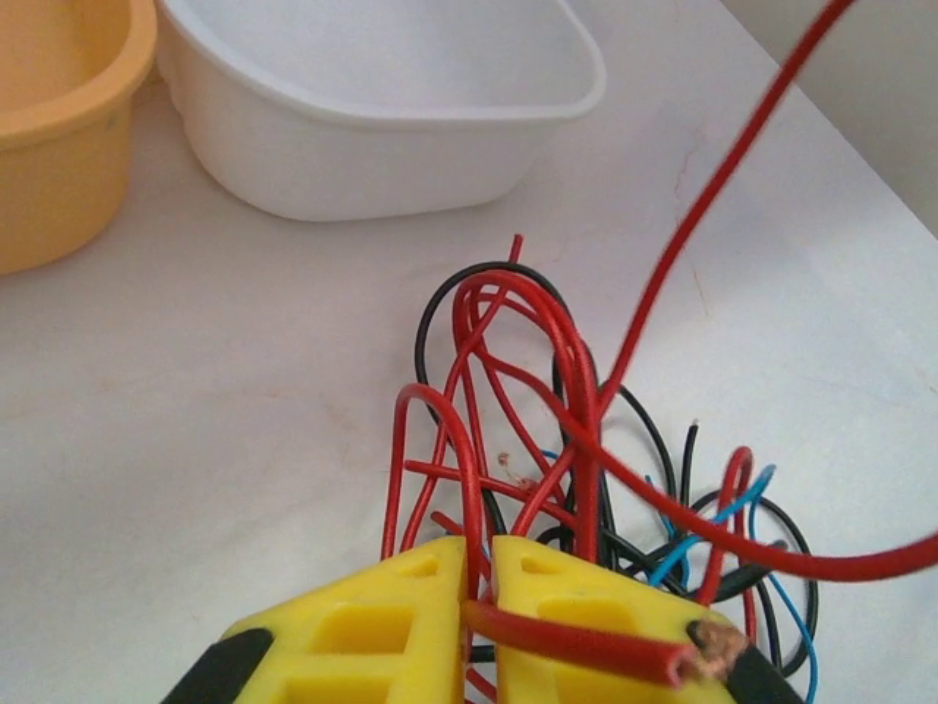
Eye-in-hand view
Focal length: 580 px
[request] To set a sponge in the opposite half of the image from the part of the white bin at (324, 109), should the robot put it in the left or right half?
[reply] right
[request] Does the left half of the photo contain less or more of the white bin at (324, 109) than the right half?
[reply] more
